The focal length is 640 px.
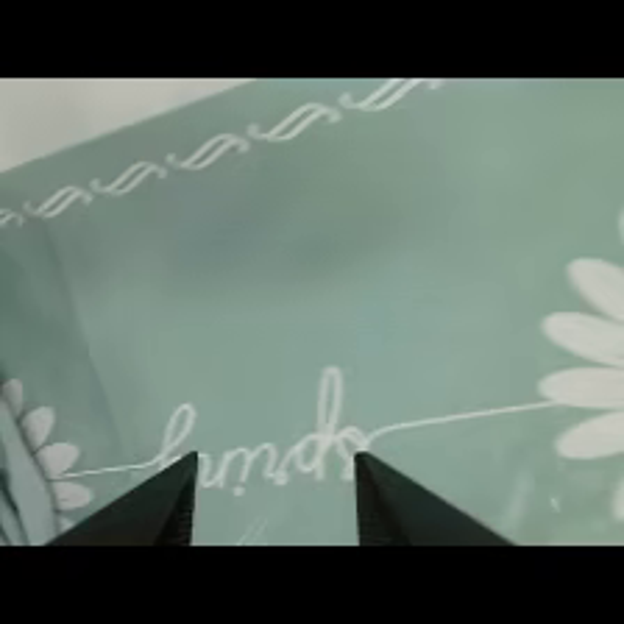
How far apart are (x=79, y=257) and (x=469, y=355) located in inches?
6.67

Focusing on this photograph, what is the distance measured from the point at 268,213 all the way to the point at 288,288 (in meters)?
0.030

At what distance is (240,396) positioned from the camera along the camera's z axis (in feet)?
0.887

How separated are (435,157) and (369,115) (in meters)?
0.029

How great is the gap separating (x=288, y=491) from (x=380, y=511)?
4.35 inches

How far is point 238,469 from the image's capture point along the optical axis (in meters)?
0.278

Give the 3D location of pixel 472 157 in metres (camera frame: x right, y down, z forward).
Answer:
(0.071, -0.067, 0.224)

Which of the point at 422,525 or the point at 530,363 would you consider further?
the point at 530,363

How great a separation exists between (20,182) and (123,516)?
194 millimetres

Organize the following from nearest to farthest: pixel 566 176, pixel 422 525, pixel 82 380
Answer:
1. pixel 422 525
2. pixel 566 176
3. pixel 82 380

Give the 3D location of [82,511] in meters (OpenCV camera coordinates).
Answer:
(-0.091, 0.080, 0.309)

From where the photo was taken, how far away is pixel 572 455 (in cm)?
23.4

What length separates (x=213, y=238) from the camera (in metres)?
0.260

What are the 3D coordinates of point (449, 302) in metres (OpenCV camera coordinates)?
(0.066, -0.016, 0.237)

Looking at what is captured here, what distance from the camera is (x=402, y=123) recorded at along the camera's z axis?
229 millimetres

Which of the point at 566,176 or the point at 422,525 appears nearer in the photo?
the point at 422,525

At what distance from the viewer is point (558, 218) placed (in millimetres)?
220

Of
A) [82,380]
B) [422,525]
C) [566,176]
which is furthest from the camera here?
[82,380]

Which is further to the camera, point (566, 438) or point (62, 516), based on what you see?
point (62, 516)

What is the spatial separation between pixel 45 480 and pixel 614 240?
0.265 m

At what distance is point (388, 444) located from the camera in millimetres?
255

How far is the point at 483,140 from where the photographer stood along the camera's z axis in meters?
0.222

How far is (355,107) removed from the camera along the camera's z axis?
233mm
